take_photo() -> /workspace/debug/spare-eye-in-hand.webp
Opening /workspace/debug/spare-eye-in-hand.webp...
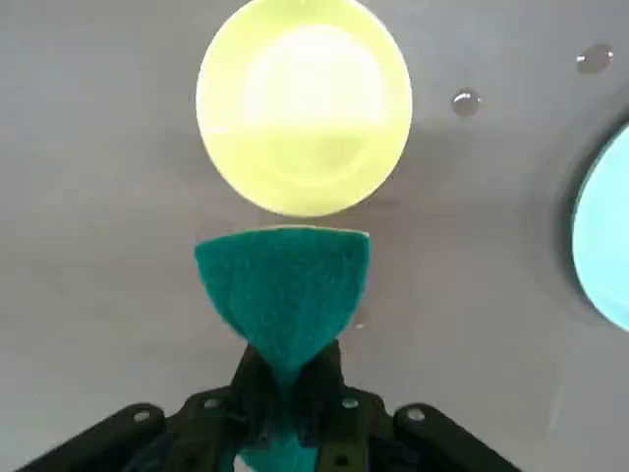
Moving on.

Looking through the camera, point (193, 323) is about 322 mm away.
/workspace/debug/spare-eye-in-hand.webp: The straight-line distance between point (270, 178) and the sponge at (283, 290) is 130 mm.
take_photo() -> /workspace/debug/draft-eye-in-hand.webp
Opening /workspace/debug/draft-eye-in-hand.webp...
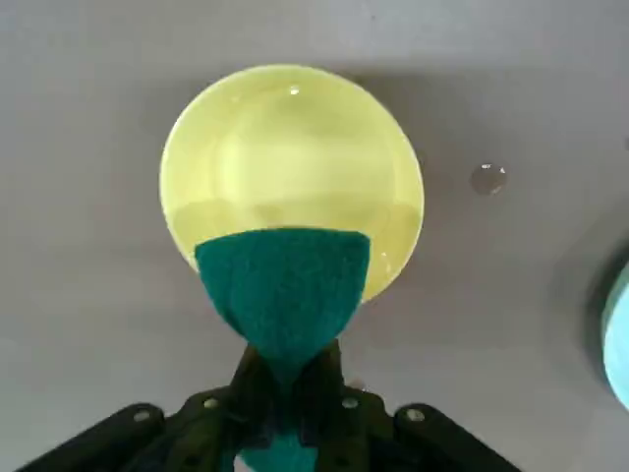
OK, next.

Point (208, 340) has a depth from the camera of 270 mm.
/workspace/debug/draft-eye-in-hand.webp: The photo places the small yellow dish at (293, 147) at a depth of 198 mm.
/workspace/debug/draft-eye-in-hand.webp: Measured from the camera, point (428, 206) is 209 mm away.
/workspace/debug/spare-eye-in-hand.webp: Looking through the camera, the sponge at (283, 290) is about 131 mm away.
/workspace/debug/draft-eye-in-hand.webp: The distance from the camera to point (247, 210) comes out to 215 mm.
